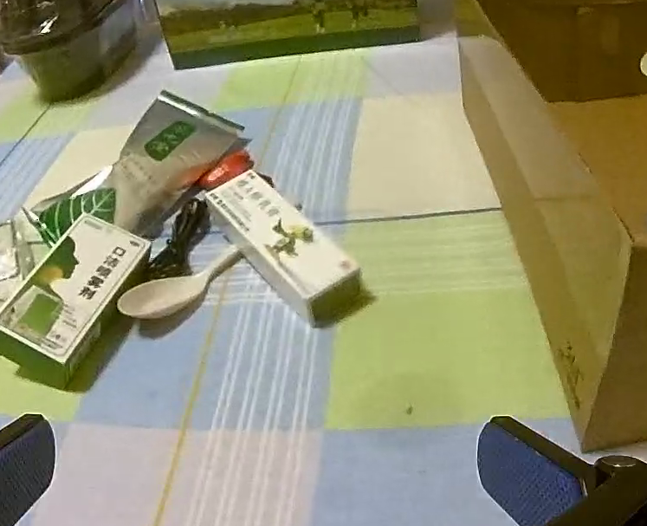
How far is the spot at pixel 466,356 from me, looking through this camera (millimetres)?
349 millimetres

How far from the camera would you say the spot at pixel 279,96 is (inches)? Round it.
24 inches

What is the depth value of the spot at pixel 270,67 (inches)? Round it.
26 inches

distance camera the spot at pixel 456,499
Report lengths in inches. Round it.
11 inches

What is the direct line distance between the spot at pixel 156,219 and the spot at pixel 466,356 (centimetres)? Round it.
26 centimetres

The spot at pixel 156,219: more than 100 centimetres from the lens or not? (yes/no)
no

